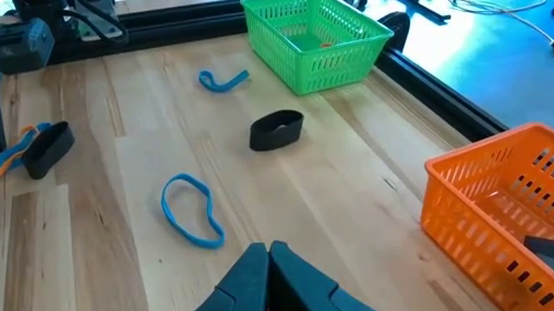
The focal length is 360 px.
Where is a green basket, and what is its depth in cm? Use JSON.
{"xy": [313, 36], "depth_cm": 47.1}
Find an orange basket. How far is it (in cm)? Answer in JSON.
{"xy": [503, 192], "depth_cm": 28.4}
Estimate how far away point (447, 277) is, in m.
0.24
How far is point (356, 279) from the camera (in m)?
0.24
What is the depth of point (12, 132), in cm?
34.4
